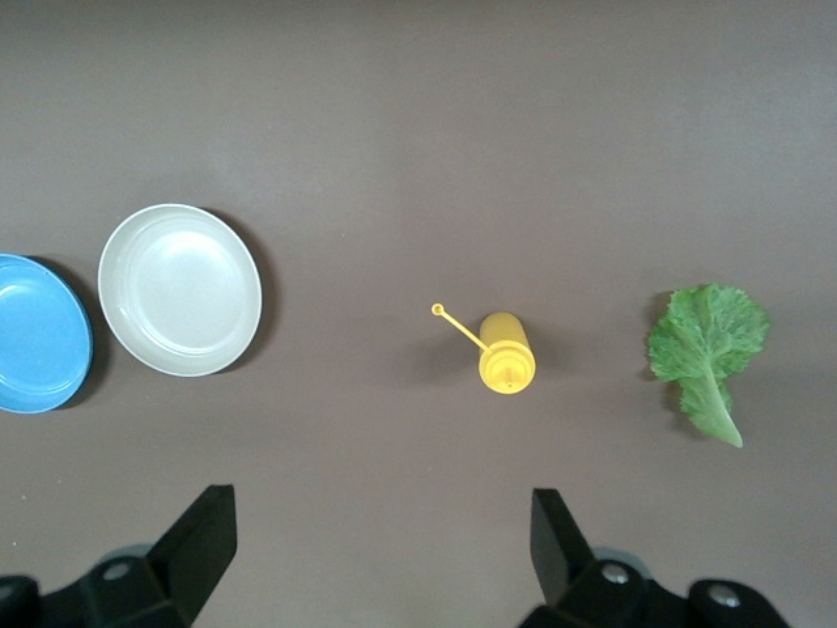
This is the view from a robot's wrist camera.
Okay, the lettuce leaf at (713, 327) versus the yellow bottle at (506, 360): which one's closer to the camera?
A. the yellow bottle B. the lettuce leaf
A.

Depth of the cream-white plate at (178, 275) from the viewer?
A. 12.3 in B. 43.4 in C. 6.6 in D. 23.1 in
D.

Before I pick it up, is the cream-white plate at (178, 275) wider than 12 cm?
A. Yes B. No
A.

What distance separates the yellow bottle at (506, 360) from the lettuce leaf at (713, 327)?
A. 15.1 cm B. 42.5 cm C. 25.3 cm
C.

